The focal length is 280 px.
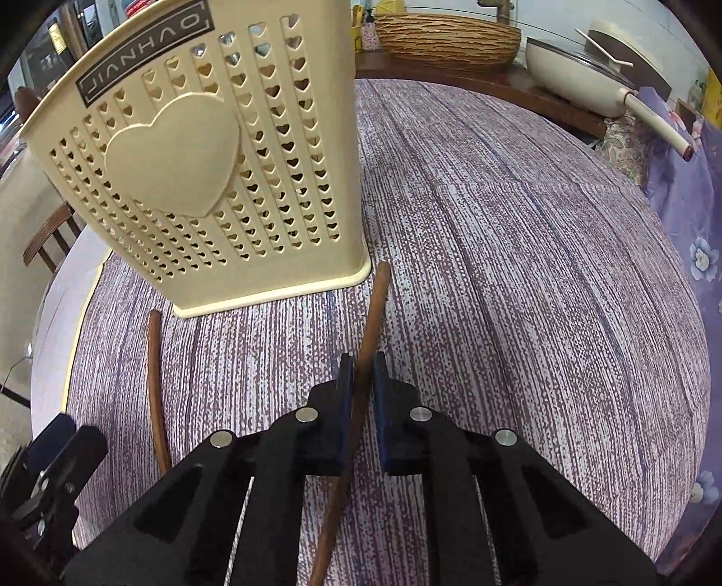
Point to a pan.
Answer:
(582, 72)

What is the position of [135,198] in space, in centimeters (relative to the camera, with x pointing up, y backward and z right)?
(3.7, -7.8, -9.0)

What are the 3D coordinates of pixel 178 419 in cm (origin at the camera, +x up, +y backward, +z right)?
(-7.1, -11.8, -10.2)

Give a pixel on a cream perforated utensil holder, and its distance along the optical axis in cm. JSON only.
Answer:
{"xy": [211, 166], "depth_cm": 8.0}

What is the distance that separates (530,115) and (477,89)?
0.191 meters

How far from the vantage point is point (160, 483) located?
43 millimetres

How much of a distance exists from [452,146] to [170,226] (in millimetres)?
249

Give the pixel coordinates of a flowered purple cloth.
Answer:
(690, 216)

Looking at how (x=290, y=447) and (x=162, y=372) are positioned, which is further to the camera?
(x=162, y=372)

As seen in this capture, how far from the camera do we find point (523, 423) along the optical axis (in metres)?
0.106

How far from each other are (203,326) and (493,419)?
16.8cm

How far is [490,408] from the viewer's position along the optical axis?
0.369 ft

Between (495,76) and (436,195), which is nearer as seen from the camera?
(436,195)

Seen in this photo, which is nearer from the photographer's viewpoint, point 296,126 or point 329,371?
point 296,126

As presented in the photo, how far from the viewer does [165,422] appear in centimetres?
11.7

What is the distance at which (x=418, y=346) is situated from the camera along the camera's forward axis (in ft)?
0.438

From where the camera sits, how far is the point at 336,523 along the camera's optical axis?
8.8 cm

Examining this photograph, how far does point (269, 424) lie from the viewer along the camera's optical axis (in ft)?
0.384

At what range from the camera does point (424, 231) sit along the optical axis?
0.175m
